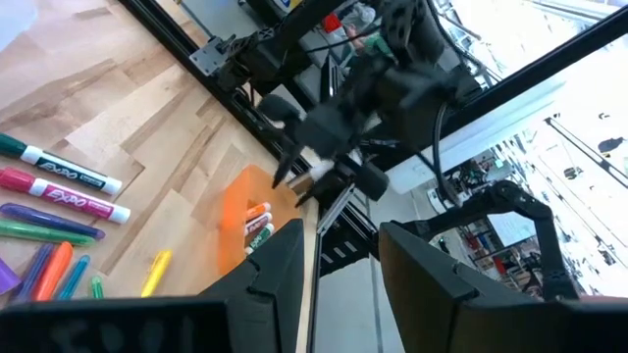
- How far must the arm move sideways so the gripper is aligned with the blue marker @ column 66, row 292?
- From here, 23.7 cm to the left.
- How far must the arm move sideways so the gripper is aligned with the purple marker @ column 21, row 212?
- From here, 28.1 cm to the left.
- How far must the arm move sideways so the gripper is aligned with the yellow marker @ column 162, row 260?
- From here, 19.5 cm to the left.
- How far must the arm move sideways so the gripper is aligned with the orange bin @ column 249, row 191?
- From here, 12.5 cm to the left.
